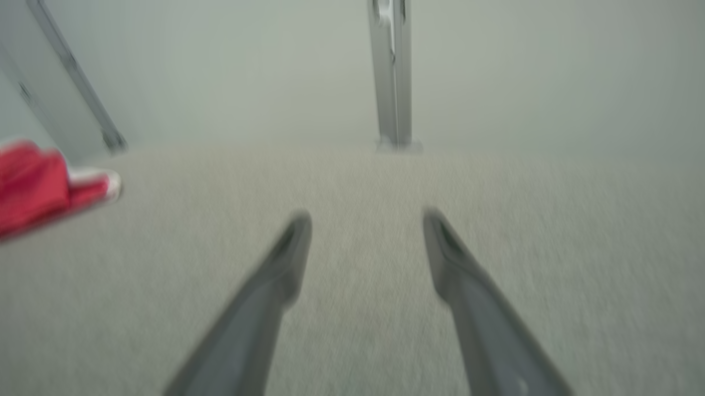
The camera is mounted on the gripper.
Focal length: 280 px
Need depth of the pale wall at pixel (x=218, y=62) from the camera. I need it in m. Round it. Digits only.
0.68

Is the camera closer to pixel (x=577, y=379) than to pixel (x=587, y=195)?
yep

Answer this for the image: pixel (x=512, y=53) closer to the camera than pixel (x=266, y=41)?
yep

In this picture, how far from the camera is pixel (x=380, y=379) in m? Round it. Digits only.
0.12

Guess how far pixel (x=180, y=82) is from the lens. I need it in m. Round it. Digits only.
0.76

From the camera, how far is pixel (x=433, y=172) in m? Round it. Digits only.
0.25

